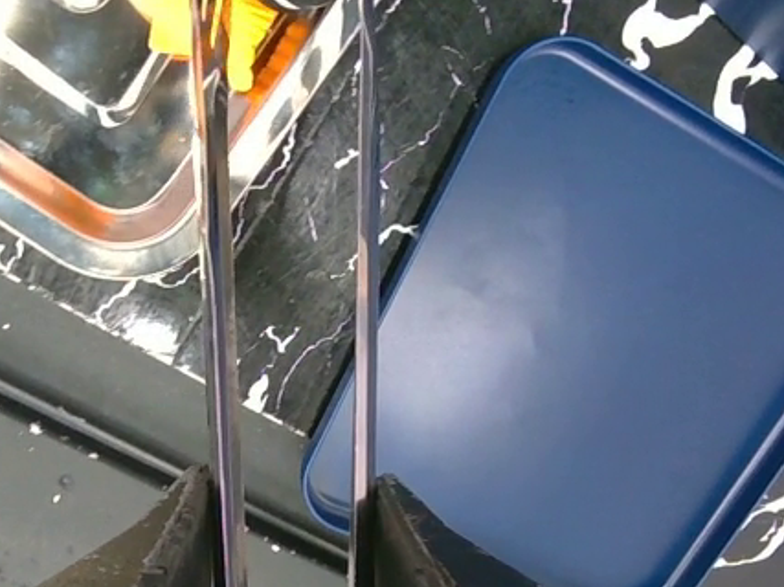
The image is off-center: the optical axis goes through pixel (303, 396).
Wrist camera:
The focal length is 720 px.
Input: Tell me the coordinates of the blue lid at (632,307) in the camera's frame of reference, where the axes are x right, y down, z forward, in centimetres.
Output: (12.3, -3.4, 26.8)
